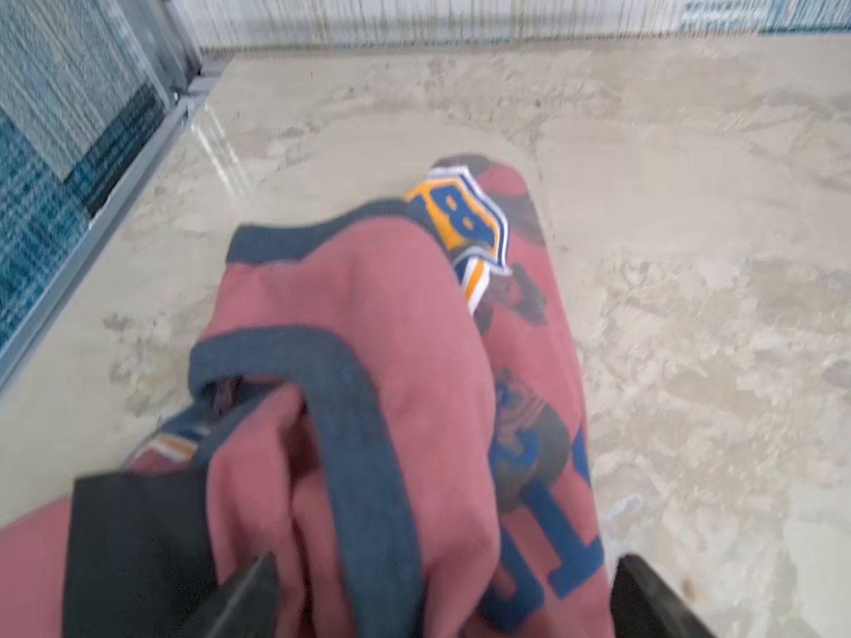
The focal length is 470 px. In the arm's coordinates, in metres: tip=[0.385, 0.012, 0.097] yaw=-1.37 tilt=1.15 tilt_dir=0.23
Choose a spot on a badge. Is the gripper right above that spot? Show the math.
Badge: at (462, 217)
Spot straight below the gripper: (440, 588)
Gap right in the image ~ 0.008 m
Gap up in the image ~ 0.125 m
Image right, in the arm's axes = (cos(yaw), sin(yaw)) = (cos(-1.37), sin(-1.37)) = (0.199, -0.980)
Image up, in the arm's axes = (-sin(yaw), cos(yaw)) = (0.980, 0.199)
Move = gap right * image right + gap up * image up = 0.008 * (0.199, -0.980) + 0.125 * (0.980, 0.199) = (0.124, 0.017) m
Target = tip + move = (0.385, 0.012) + (0.124, 0.017) = (0.509, 0.029) m
Length of the move = sqrt(0.124**2 + 0.017**2) = 0.125 m
Lined up (within 0.02 m)? 0.125 >= 0.02, so no
